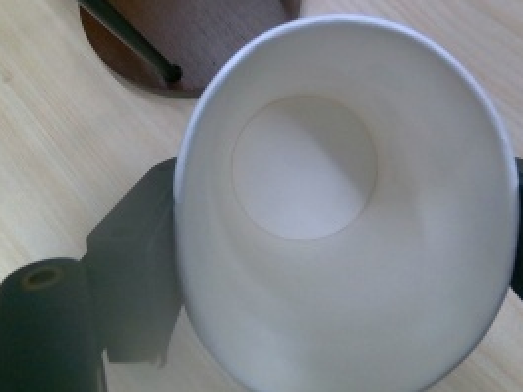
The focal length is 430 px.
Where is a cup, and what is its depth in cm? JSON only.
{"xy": [345, 205], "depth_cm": 15.0}
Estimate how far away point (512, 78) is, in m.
0.201
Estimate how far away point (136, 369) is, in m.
0.183
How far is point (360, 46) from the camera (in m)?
0.087
